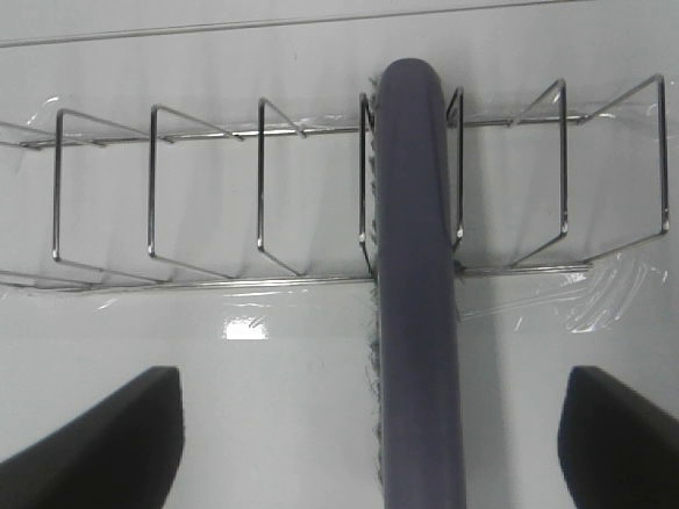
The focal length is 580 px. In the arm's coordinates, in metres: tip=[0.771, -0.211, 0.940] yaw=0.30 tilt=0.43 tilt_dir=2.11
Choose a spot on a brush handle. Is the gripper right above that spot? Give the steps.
Brush handle: pixel (421, 350)
Where the gripper would land: (394, 352)
Error right in the image ≈ 0.011 m
Error up in the image ≈ 0.001 m
Image right, in the arm's axes = (cos(yaw), sin(yaw)) = (cos(0.30), sin(0.30)) = (0.955, 0.296)
Image up, in the arm's axes = (-sin(yaw), cos(yaw)) = (-0.296, 0.955)
Move = error right · image right + error up · image up = 0.011 · (0.955, 0.296) + 0.001 · (-0.296, 0.955) = (0.010, 0.004) m
New position = tip + move = (0.771, -0.211) + (0.010, 0.004) = (0.781, -0.207) m
Distance to move = √(0.010² + 0.004²) = 0.011 m
Lined up (within 0.02 m)? 0.011 < 0.02, so yes
